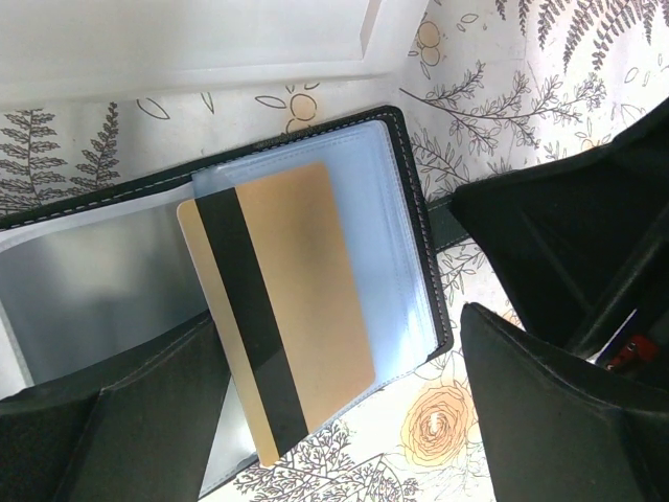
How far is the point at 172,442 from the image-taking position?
0.099m

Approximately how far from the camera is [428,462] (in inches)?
7.79

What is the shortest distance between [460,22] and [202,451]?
17.7cm

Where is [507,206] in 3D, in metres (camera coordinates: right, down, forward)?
(0.059, -0.015, 0.150)

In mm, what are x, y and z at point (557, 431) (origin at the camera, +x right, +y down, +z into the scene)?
(40, 32, 78)

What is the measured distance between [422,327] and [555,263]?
61mm

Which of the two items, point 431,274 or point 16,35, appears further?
point 431,274

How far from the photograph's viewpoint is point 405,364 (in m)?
0.172

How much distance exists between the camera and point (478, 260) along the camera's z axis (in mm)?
196

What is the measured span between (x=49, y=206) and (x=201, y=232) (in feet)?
0.145

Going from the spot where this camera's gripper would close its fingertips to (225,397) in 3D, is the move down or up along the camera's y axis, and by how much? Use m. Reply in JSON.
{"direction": "down", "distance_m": 0.026}

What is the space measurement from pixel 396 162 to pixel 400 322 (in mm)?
60

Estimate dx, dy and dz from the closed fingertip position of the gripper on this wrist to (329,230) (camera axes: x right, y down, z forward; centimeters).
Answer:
(-0.6, -2.7, -0.1)

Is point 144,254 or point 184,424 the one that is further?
point 144,254

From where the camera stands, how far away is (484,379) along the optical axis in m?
0.121

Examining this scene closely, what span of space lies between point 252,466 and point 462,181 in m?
0.139

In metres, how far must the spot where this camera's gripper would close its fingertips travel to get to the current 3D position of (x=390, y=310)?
0.024

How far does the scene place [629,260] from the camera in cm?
10.1

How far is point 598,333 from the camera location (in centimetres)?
11.4

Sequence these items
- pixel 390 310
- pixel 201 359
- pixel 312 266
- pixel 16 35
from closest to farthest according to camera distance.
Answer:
pixel 16 35 < pixel 201 359 < pixel 312 266 < pixel 390 310

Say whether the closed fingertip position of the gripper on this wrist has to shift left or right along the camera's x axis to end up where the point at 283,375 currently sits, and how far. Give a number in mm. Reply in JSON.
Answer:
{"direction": "left", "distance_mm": 20}

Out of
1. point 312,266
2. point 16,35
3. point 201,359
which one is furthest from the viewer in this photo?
point 312,266

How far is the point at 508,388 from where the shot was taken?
0.103 metres

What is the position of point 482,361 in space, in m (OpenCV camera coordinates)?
(0.041, 0.031, 0.123)

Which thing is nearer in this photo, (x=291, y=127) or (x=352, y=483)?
(x=291, y=127)

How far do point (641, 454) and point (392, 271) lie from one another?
11.4 centimetres

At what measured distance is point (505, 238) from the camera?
0.153m
